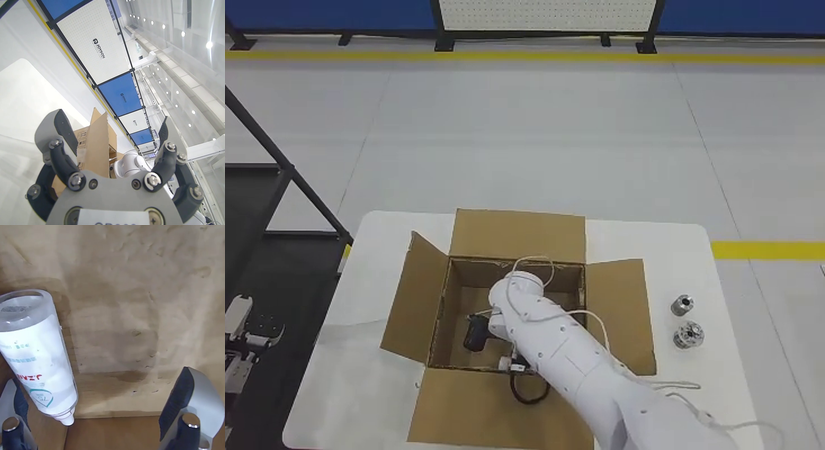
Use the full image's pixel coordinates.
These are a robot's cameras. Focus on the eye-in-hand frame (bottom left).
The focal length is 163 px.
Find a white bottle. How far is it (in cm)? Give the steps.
Location: (29, 353)
Edge pixels: (13, 372), (64, 342)
Size in the image = √((64 - 13)² + (372 - 342)²) = 59 px
Actual size ≈ 4.0 cm
Distance from the camera = focal length × actual size / size in the image = 163 × 4.0 / 59 = 11.1 cm
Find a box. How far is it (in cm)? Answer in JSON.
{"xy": [163, 269], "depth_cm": 10.0}
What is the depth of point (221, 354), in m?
0.145
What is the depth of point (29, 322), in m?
0.093
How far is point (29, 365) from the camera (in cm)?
10.7
